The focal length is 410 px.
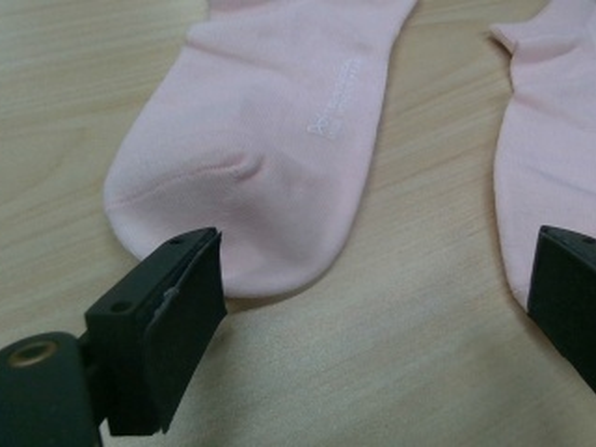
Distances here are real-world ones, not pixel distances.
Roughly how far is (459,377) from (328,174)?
0.246 ft

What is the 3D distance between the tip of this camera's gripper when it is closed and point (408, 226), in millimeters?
24

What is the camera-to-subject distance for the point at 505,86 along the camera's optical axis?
0.162 meters

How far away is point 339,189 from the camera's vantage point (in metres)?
0.135

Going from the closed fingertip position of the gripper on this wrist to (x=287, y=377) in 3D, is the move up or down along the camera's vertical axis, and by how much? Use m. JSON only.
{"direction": "down", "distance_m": 0.033}

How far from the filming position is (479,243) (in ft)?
0.414

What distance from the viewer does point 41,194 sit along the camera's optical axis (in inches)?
5.30

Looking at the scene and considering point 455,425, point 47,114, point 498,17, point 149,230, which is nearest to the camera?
point 455,425

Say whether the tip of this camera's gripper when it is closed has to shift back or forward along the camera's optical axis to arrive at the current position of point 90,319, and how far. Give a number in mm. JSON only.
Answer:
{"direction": "back", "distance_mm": 48}

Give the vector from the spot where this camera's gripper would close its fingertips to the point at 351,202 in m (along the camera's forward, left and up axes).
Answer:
(0.021, 0.003, 0.015)

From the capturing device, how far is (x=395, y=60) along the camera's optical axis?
168 mm

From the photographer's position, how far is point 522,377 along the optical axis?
0.106 m

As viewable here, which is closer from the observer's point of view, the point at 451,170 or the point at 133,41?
the point at 451,170

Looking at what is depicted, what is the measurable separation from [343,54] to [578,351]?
138 millimetres

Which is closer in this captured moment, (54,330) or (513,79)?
(54,330)

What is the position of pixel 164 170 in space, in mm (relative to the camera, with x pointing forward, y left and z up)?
(119, 37, 15)

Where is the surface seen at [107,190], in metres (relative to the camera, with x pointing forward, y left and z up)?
(0.126, 0.056, 0.010)

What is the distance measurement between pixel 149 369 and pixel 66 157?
0.104 m

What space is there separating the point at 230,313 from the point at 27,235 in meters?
0.066

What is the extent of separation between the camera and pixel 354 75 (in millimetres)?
161

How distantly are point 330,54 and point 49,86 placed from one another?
107 millimetres

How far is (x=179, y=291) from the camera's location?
74 mm

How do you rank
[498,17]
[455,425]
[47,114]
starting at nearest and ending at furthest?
[455,425], [47,114], [498,17]

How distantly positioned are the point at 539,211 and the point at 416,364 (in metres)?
0.069

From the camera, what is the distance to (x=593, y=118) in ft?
0.496

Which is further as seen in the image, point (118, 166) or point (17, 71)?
point (17, 71)

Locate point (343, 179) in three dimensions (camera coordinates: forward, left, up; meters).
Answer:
(0.137, -0.016, 0.015)
